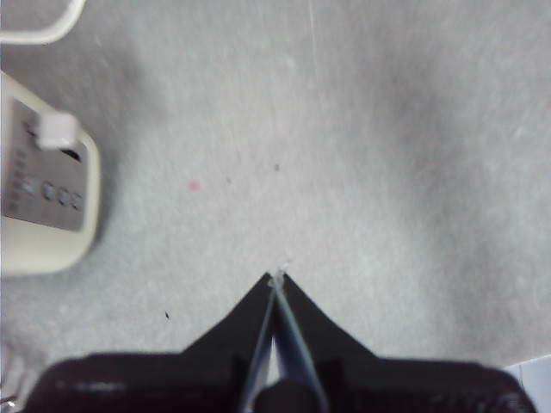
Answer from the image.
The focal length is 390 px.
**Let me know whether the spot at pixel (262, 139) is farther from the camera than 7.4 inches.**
yes

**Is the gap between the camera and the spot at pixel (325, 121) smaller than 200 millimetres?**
no

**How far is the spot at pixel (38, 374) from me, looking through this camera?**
I'd say 37.5 centimetres.

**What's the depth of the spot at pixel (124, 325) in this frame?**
It's about 38.4 centimetres away.

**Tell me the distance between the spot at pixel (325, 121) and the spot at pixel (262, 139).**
It's about 7.1 centimetres.

